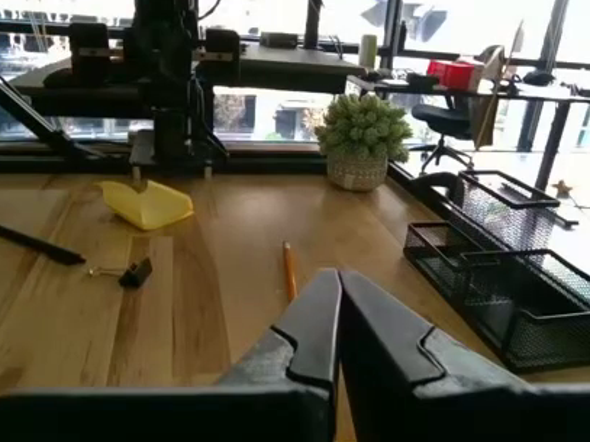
In terms of distance to the camera, between pixel (441, 310) and pixel (529, 87) the larger belongs to pixel (529, 87).
Of the pair pixel (119, 109) and pixel (568, 32), the one farther out is pixel (568, 32).
From the lens, pixel (589, 286) is about 42.9cm away.
The camera is separated from pixel (513, 219) by 45.2cm.
Relative to the camera, pixel (454, 49) sits at a depth of 388.7cm.
